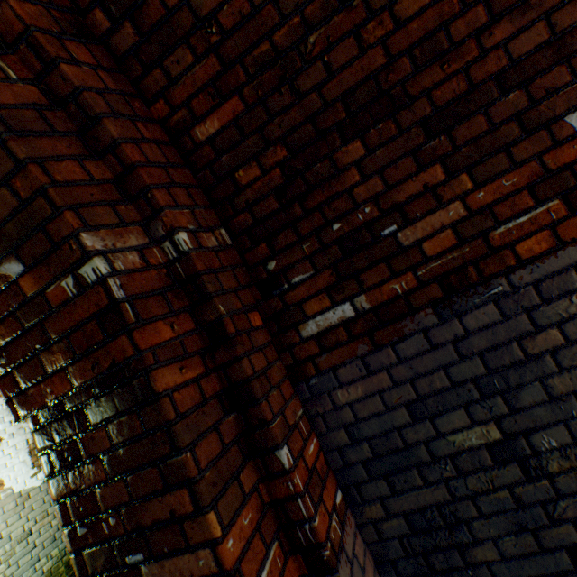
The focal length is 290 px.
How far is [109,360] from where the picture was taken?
970 mm

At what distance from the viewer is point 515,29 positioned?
114 cm

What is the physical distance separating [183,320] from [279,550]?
925 millimetres

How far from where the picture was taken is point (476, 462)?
128 centimetres

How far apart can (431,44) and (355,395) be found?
5.18 feet

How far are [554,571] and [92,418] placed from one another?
76.4 inches

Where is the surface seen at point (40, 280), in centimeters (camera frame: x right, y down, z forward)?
(-86, -3, 99)

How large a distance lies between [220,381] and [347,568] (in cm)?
87

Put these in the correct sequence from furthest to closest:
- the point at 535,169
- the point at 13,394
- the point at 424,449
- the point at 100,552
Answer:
the point at 424,449 > the point at 535,169 > the point at 13,394 > the point at 100,552

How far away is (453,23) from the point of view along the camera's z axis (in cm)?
117

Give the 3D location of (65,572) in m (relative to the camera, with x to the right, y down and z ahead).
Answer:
(-3.33, 4.23, 4.31)

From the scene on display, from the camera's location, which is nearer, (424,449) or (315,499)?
(315,499)

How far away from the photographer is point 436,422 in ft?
4.33

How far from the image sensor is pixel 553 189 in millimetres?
1173

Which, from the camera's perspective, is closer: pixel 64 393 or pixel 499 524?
pixel 64 393

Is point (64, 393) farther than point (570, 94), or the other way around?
point (570, 94)

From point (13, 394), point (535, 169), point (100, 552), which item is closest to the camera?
point (100, 552)

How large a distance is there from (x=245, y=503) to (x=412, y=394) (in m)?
0.84

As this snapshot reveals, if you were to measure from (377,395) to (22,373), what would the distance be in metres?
1.47

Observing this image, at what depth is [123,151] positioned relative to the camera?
1.11 m

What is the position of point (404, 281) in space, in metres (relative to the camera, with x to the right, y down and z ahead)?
(0.54, -0.03, 1.34)

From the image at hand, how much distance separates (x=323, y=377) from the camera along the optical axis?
1.47 metres

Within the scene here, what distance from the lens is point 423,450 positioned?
4.39ft
